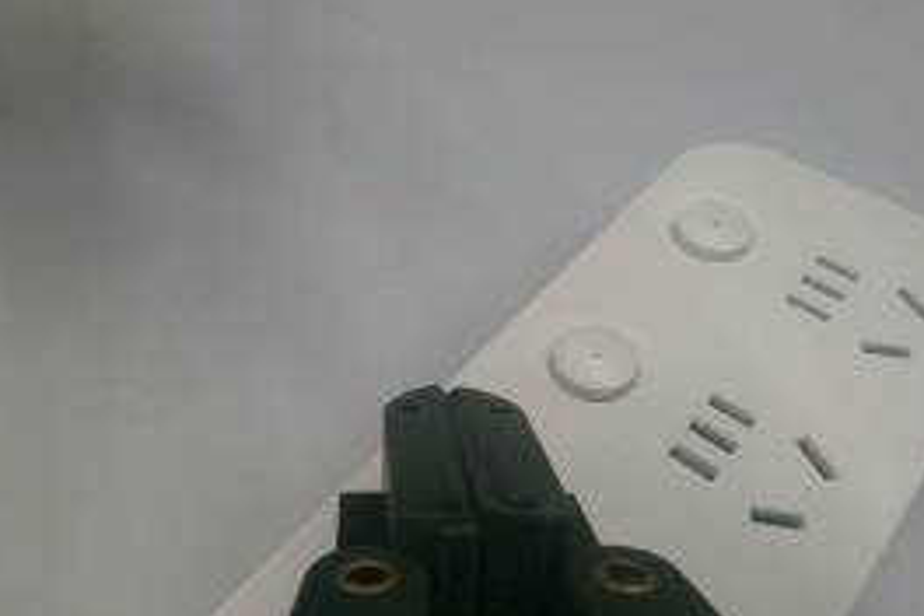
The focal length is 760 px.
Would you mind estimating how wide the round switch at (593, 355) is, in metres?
0.015

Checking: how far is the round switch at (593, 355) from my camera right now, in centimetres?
13.1

